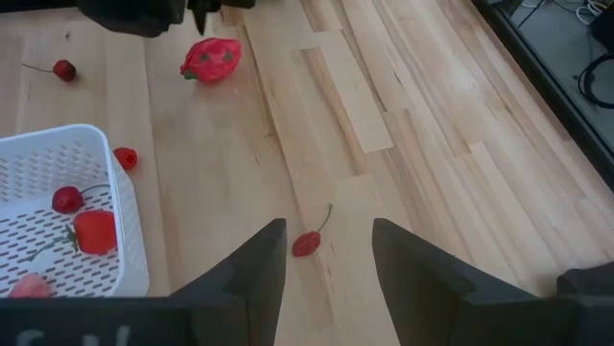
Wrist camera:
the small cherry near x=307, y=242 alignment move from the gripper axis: 7 mm left / 116 mm down
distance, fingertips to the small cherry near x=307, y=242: 208 mm
